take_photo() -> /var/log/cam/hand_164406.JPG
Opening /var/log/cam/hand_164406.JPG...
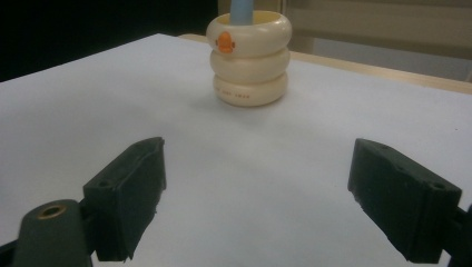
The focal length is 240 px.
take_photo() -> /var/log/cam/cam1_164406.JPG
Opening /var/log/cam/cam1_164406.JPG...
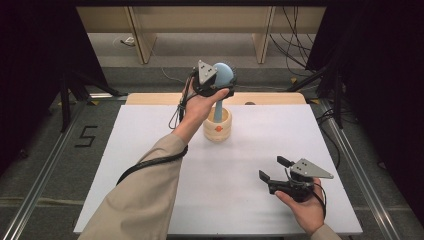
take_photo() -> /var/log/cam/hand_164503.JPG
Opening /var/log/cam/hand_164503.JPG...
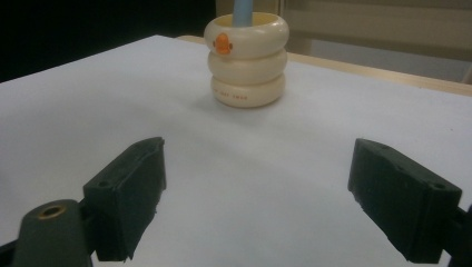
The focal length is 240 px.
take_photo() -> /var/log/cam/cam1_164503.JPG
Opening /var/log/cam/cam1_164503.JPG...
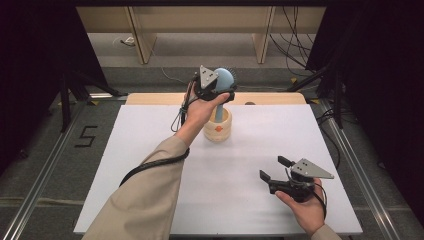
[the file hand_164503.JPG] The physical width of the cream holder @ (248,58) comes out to 9.7 cm.
